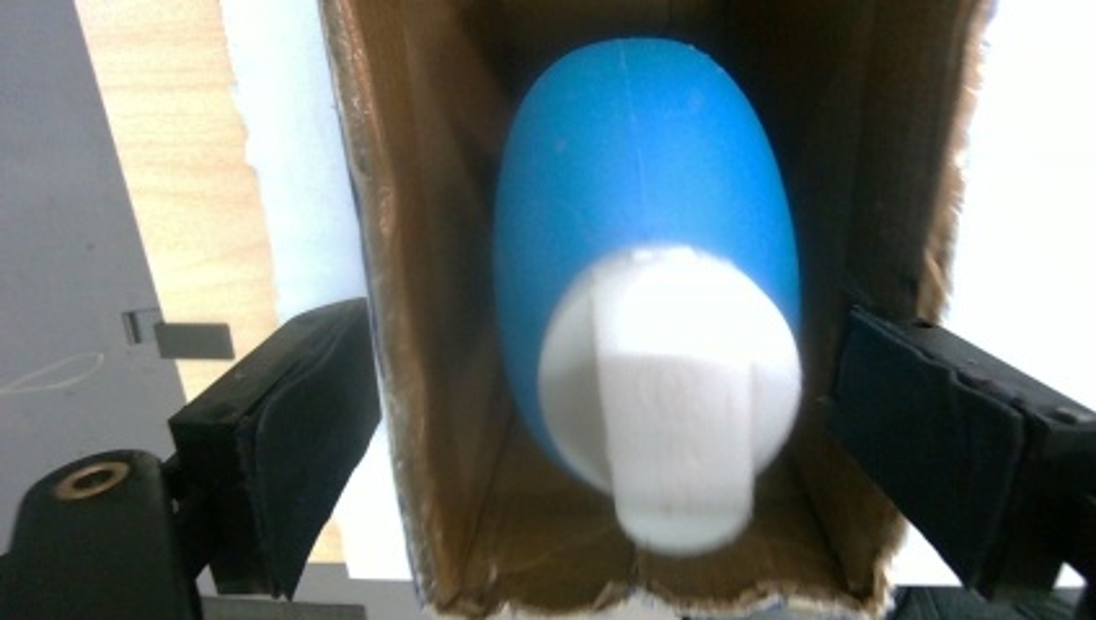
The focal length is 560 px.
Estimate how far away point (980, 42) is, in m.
0.082
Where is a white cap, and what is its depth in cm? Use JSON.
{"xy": [668, 378], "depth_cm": 7.9}
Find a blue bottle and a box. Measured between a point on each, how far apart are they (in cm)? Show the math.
Blue bottle: pixel (650, 264), depth ≈ 7.1 cm
Box: pixel (851, 68), depth ≈ 11.2 cm
Difference in the image plane ≈ 6.4 cm
Depth difference = 11.2 - 7.1 = 4.1 cm
Distance = √(difference in the image plane² + depth difference²) = √(6.4² + 4.1²) = 7.6 cm
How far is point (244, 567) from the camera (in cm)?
7.0
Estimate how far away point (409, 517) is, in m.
0.116
